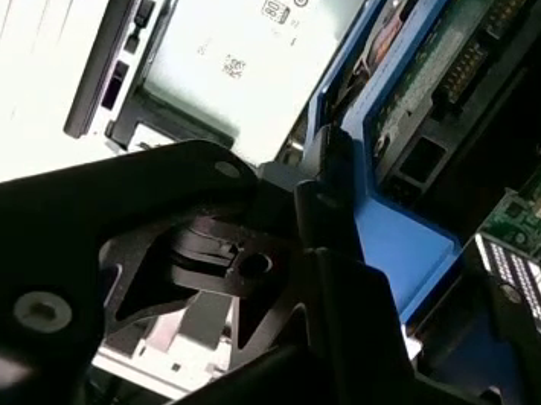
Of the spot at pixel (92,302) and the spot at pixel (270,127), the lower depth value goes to the spot at pixel (92,302).
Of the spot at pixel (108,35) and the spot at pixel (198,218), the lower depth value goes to the spot at pixel (198,218).
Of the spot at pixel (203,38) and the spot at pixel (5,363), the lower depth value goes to the spot at pixel (5,363).
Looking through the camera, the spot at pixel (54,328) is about 0.07m away.
